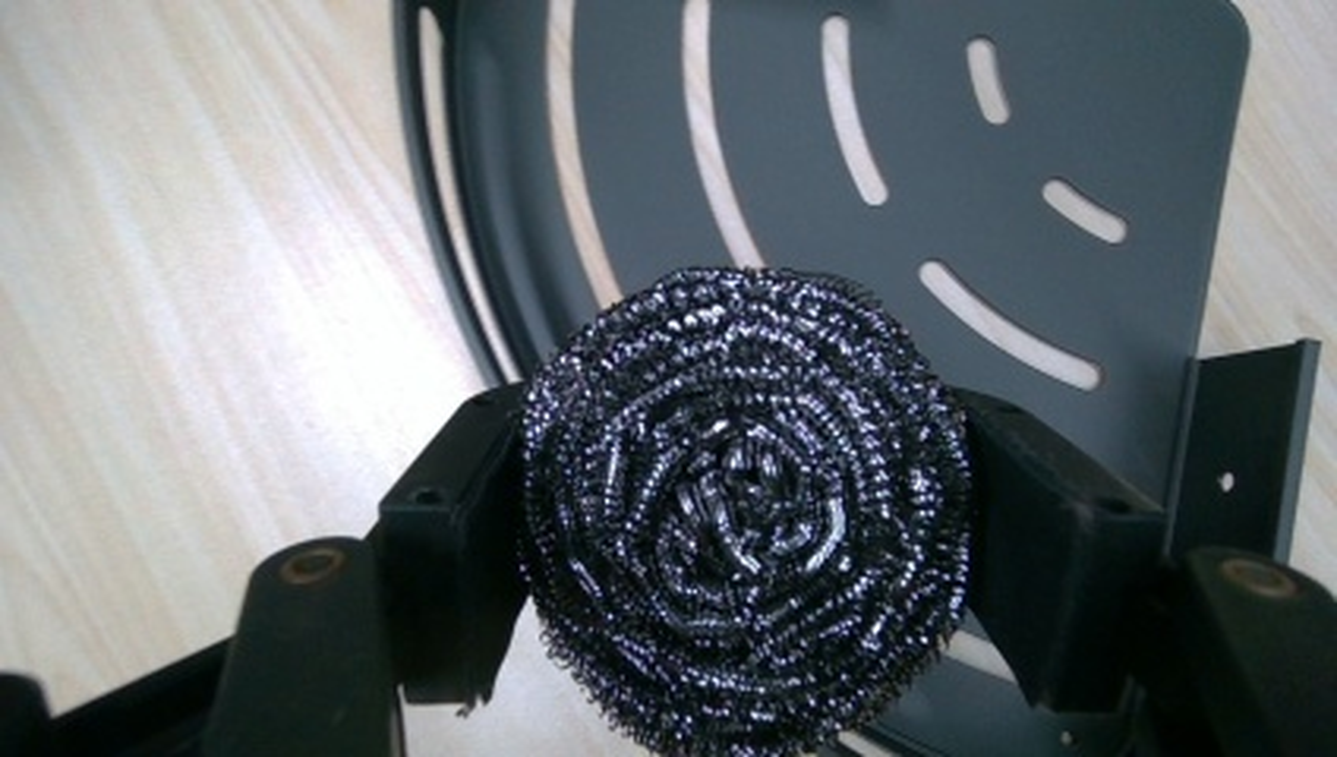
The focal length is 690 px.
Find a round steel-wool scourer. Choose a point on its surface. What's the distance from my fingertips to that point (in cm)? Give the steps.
Where the fingertips would meet: pixel (721, 418), depth ≈ 11.2 cm
Round steel-wool scourer: pixel (745, 544), depth ≈ 7.4 cm
Forward = object depth − fingertip depth = 7.4 − 11.2 = -3.8 cm
Right of the fingertips ≈ 0.0 cm
Down from the fingertips ≈ 1.1 cm
Distance = √(forward² + right² + down²) = √((-3.8)² + 0.0² + 1.1²) = 4.0 cm
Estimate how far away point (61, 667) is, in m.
0.203
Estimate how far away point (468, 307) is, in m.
0.199
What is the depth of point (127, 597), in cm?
20.3
